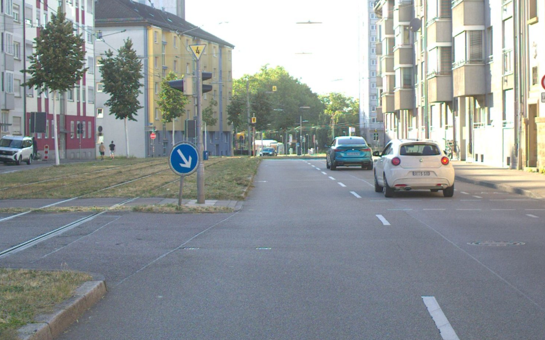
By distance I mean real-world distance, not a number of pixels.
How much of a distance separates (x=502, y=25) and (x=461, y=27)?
11.1 meters

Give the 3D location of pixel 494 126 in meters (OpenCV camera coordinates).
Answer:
(9.52, -1.86, 54.08)

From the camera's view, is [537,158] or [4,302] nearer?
[4,302]

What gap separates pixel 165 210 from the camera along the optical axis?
23.8 meters

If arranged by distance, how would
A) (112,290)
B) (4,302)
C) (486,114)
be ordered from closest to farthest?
1. (4,302)
2. (112,290)
3. (486,114)

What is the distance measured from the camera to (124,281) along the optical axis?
12.8m

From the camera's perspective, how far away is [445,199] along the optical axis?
2984 cm

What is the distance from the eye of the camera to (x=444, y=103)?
236ft

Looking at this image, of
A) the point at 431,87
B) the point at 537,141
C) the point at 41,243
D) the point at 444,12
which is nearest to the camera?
the point at 41,243

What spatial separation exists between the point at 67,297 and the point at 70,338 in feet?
3.88

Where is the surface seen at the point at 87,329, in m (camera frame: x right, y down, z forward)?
(-1.42, 1.21, 9.73)

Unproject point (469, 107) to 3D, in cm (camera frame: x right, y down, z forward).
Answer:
(970, -309, 6217)

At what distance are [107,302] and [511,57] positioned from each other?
40.4m

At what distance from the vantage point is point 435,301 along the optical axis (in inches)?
450

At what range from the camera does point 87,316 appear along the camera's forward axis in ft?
33.5

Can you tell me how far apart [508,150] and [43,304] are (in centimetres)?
4190

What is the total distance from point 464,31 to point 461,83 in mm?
2575

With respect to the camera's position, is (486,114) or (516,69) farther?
(486,114)

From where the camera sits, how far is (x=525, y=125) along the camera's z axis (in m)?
46.4

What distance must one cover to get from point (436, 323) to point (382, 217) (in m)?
12.9

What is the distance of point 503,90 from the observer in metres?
51.7

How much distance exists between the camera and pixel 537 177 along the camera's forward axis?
3902 cm

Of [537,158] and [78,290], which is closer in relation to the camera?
[78,290]
